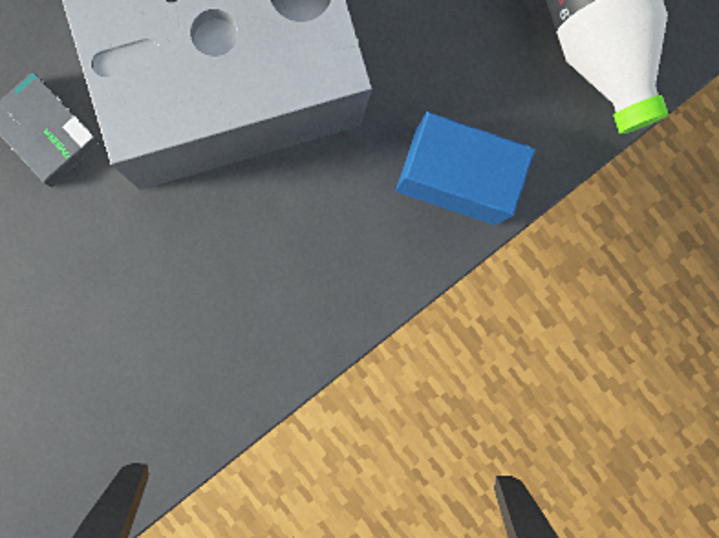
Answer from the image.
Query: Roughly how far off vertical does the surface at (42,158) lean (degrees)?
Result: 90 deg
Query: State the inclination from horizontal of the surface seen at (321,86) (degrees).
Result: 0 deg
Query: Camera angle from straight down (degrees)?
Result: 8 deg
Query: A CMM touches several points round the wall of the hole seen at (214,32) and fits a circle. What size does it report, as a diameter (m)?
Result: 0.03 metres
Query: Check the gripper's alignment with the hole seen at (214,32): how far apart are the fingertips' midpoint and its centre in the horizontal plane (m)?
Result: 0.21 metres
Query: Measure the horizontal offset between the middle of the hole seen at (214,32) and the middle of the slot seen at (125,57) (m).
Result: 0.05 metres
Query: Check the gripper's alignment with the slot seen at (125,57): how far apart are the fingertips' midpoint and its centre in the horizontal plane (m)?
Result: 0.22 metres
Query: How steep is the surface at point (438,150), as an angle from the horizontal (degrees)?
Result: 0 deg
